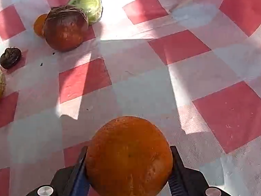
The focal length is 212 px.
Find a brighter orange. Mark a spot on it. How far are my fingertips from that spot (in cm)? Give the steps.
Where the fingertips would meet: at (130, 158), depth ≈ 12.9 cm
Brighter orange: at (130, 160), depth ≈ 8.8 cm
Forward = object depth - fingertip depth = 8.8 - 12.9 = -4.1 cm
Right of the fingertips ≈ -0.1 cm
Down from the fingertips ≈ -1.1 cm
Total distance = √(forward² + right² + down²) = √((-4.1)² + (-0.1)² + (-1.1)²) = 4.2 cm
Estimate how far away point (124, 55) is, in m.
0.243
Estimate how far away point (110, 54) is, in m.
0.251
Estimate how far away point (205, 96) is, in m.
0.175
